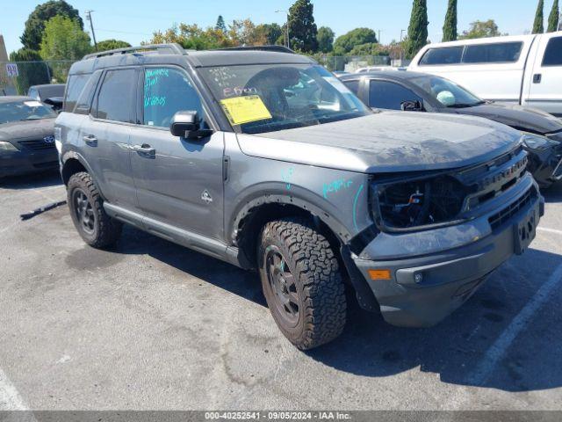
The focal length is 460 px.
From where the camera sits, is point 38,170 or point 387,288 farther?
point 38,170

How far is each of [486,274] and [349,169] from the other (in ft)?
3.33

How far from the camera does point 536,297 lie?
3570 mm

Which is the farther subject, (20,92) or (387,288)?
(20,92)

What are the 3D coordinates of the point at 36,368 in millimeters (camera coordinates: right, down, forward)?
(-1614, 1040, 3061)

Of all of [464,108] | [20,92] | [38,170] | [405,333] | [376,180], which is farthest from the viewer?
[20,92]

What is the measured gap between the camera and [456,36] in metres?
44.2

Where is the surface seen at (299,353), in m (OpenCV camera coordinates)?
(0.13, 0.95, 3.10)

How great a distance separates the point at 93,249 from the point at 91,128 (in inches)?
54.1

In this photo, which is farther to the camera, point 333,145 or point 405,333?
point 405,333

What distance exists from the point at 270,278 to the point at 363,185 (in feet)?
3.60

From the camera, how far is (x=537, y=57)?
9.06m

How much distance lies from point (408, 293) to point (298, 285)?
68 centimetres

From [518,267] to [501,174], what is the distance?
1.56m

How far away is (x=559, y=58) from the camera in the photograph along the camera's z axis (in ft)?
28.8

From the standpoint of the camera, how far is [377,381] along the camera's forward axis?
279cm

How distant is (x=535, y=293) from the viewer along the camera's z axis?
3635 millimetres

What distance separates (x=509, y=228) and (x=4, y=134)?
8387mm

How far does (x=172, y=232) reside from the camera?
385cm

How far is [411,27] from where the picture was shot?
148 ft

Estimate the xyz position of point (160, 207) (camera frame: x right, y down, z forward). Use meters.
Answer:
(-1.02, -0.03, 3.91)

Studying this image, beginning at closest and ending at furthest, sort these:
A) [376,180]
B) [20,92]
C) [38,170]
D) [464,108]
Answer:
[376,180], [464,108], [38,170], [20,92]

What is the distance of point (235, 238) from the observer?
3.27m
